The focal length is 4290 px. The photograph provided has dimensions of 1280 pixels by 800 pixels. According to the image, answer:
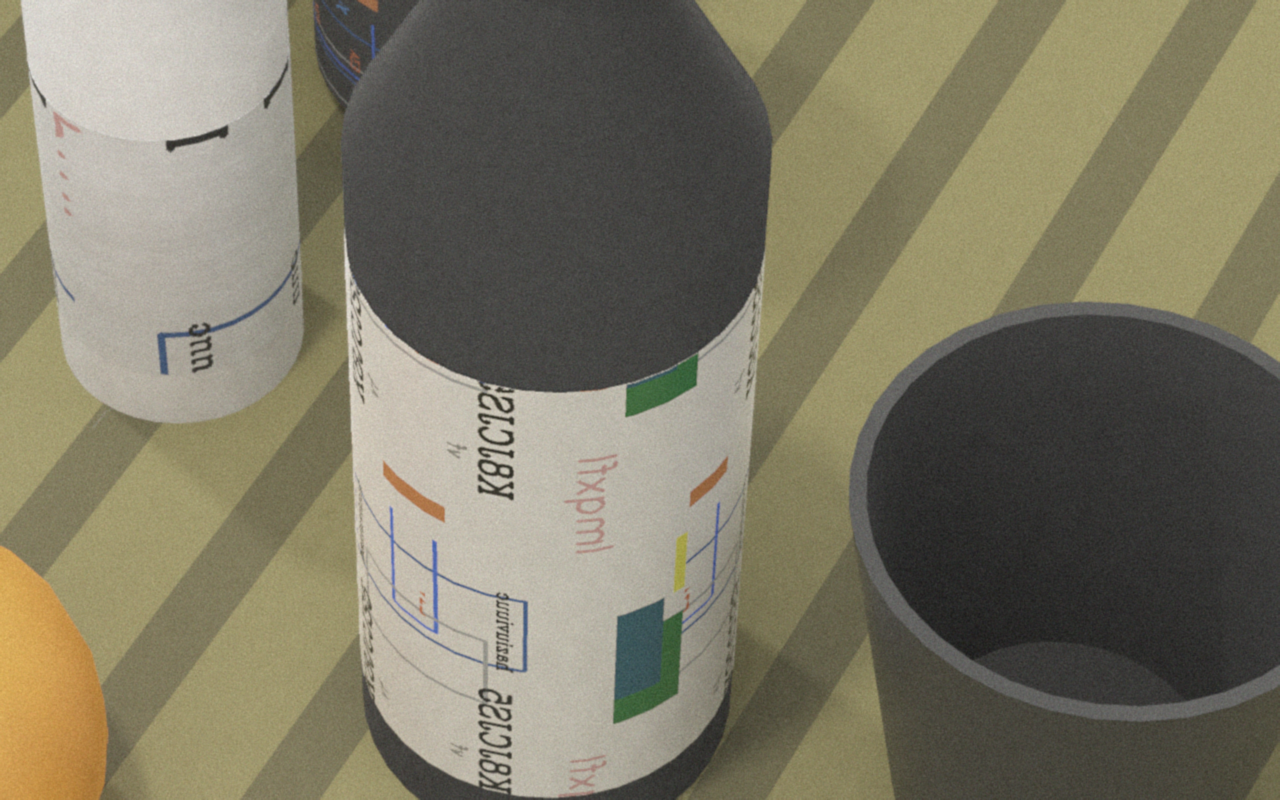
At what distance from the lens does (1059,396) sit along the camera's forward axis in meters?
0.767

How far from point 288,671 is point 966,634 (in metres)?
0.127

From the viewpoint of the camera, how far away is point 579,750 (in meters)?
0.760

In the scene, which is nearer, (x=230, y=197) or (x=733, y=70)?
(x=733, y=70)

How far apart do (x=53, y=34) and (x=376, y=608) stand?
118 millimetres

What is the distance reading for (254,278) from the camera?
0.817 meters

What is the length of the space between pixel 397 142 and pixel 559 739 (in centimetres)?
13.6

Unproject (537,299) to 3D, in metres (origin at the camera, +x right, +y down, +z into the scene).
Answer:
(-0.016, -0.016, 0.664)

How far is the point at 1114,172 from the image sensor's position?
889mm

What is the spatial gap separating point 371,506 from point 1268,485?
0.522 ft

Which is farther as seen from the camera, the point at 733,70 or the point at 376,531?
the point at 376,531

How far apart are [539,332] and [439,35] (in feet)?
0.161

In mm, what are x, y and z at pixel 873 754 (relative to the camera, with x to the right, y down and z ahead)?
(43, 66, 796)

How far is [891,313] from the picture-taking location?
0.864 meters

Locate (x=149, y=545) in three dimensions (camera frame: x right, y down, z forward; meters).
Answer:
(-0.094, 0.028, 0.822)

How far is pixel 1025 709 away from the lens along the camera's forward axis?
0.705m

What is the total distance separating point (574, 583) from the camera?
2.364ft

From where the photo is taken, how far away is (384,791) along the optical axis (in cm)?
78.8

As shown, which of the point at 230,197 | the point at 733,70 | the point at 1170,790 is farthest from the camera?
the point at 230,197

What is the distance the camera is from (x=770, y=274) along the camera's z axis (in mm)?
869

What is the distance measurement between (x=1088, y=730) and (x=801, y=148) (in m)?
0.218

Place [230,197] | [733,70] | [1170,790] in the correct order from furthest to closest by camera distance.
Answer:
[230,197] > [1170,790] > [733,70]
